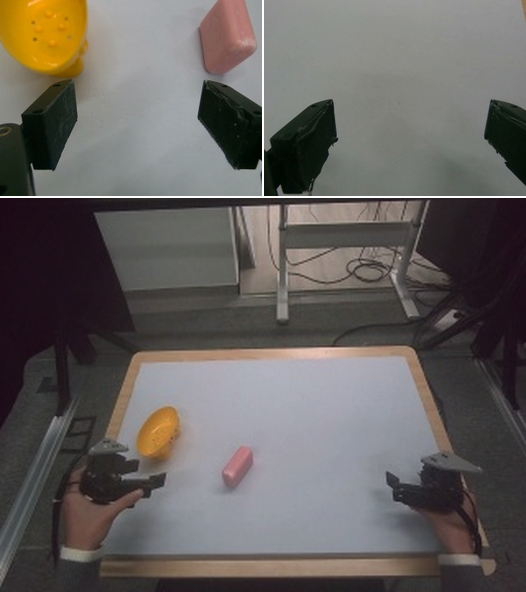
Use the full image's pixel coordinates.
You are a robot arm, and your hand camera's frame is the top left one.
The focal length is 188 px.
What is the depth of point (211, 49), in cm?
21.2
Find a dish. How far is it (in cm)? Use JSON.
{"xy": [41, 32], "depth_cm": 18.0}
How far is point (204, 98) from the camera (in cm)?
10.2
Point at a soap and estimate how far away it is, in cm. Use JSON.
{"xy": [227, 34], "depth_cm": 18.7}
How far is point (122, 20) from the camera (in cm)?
23.2
